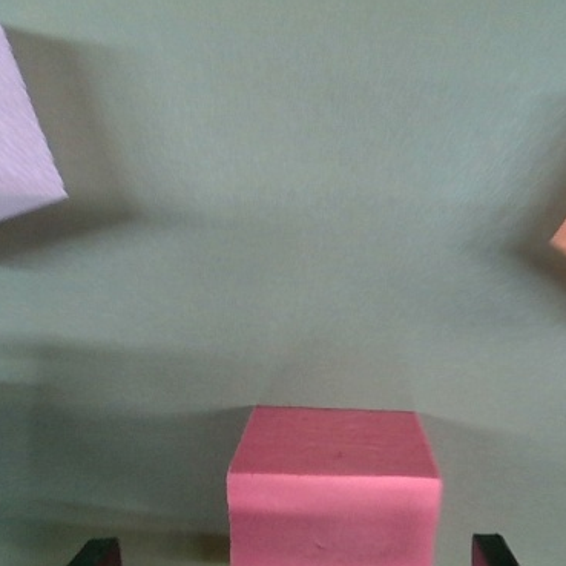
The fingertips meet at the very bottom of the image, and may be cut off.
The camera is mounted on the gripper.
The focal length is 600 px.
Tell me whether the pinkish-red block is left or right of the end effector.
right
